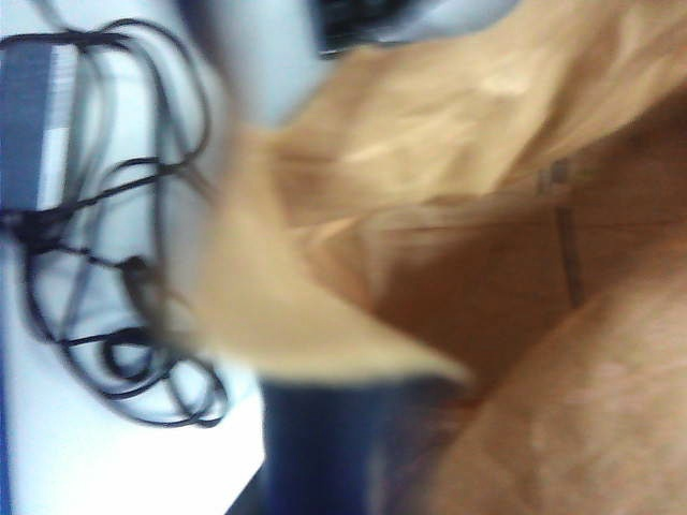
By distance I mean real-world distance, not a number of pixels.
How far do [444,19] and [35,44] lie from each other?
268 mm

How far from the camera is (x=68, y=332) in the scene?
0.321m

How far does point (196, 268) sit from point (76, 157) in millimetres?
112

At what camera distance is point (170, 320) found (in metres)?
0.320

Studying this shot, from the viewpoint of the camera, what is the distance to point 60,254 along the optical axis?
326 millimetres

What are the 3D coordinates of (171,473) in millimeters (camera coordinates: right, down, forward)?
(-116, 138, 314)

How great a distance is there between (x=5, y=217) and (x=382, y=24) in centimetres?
27.5

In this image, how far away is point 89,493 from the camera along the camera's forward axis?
0.312 meters

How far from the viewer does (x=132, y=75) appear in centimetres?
33.9

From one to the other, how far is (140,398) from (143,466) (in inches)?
1.68

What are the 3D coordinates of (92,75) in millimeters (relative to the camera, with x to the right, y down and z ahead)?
(-179, -127, 338)

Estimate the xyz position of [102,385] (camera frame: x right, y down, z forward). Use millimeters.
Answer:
(-162, 82, 318)

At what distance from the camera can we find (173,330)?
0.319m

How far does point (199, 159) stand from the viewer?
335mm

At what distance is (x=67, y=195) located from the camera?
32.4 cm

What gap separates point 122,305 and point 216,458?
11.7 cm

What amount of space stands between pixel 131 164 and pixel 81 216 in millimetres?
48

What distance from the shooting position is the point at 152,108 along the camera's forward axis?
337mm
